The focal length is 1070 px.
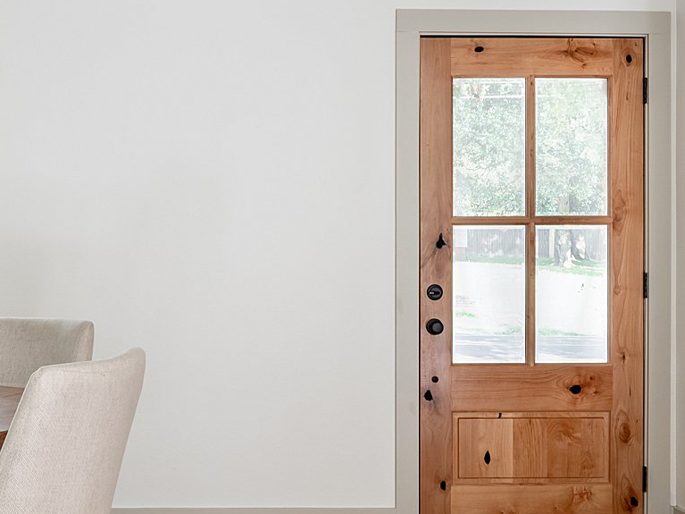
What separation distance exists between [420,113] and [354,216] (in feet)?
1.57

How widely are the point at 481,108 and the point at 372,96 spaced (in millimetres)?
438

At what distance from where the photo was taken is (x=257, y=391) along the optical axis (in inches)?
167

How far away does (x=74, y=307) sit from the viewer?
4.08 metres

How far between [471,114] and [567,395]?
1.17m

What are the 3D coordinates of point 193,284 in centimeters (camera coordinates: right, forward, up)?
(-59, 417, -11)

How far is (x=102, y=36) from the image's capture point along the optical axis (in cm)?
408

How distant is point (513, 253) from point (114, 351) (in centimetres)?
162

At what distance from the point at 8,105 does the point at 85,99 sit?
0.30 metres

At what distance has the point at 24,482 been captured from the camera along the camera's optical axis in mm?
2136

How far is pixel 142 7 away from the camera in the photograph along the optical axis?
4.11 meters

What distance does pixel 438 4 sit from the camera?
4.36 metres

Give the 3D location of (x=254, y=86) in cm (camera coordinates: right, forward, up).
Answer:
(-35, 420, 67)

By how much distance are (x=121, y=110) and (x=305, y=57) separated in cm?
75

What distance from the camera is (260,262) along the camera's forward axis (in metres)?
4.23

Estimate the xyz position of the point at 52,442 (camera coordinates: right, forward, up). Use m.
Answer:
(-0.60, 2.15, -0.39)

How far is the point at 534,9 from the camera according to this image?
4433 mm

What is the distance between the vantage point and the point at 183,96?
13.6 feet
